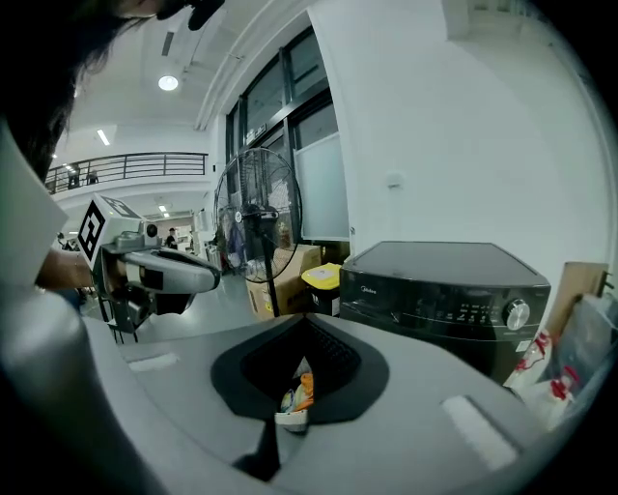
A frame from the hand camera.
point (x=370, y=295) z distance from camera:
37 centimeters
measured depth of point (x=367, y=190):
102 centimeters
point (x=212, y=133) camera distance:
333 centimeters
